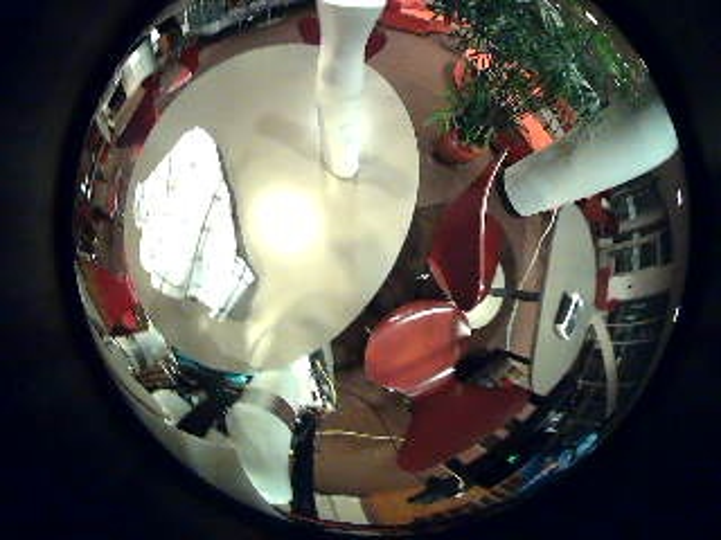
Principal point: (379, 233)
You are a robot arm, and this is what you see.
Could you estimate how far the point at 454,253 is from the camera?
45.1 cm from the camera.
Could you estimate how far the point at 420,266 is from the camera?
113.4 cm from the camera.
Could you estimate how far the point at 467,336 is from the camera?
65.7 cm from the camera.
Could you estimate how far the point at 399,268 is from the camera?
109.9 cm from the camera.
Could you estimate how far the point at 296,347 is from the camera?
22.8 cm from the camera.
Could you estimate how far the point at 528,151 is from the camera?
128.4 cm from the camera.
